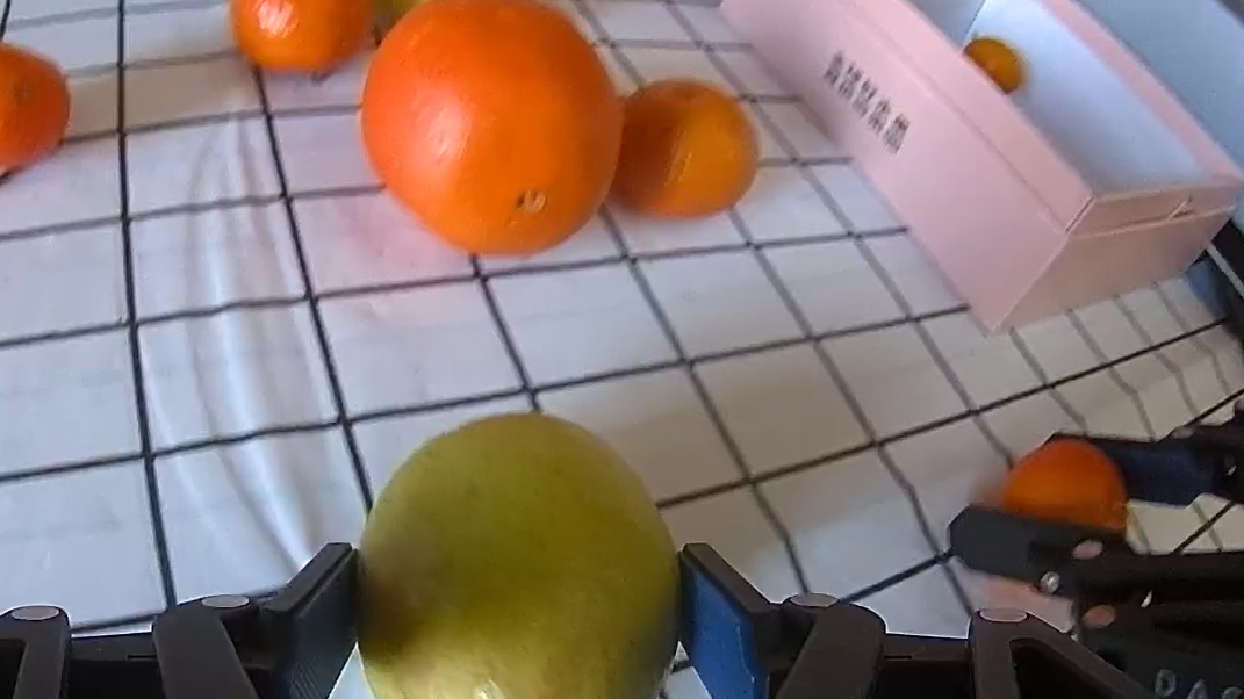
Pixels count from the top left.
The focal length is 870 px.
Operator: From this vantage point, how far off is the mandarin at column 487, row 100? Answer in a sentence.
Robot: The depth of the mandarin at column 487, row 100 is 19.5 centimeters.
Operator: Would the mandarin at column 487, row 100 go between two walls 3.4 centimeters apart? Answer yes or no.
Robot: No.
Operator: Find the real distance, not the image one, between the mandarin at column 487, row 100 and the green fruit at column 519, row 567. Answer in a sentence.
Robot: From the mandarin at column 487, row 100 to the green fruit at column 519, row 567 it is 11.7 centimeters.
Operator: Tell me how far into the scene the green fruit at column 519, row 567 sits, measured from the camera. Answer in a sentence.
Robot: Judging by eye, the green fruit at column 519, row 567 is 11.6 centimeters from the camera.
